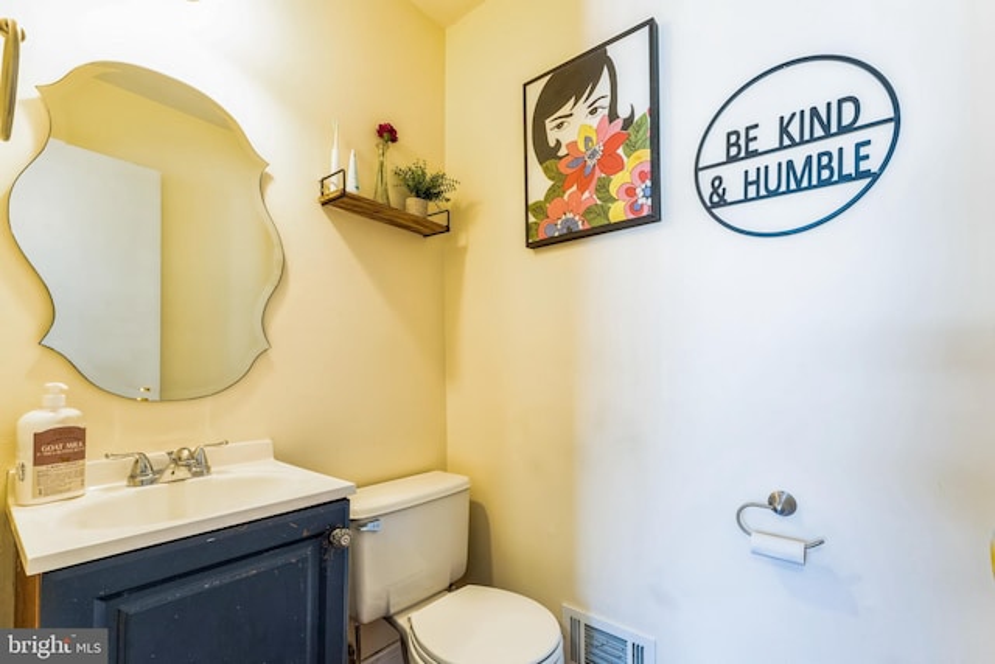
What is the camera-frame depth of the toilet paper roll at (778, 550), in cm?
98.8
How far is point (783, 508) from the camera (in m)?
1.04
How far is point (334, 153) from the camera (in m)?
1.43
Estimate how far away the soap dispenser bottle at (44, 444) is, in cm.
90.0
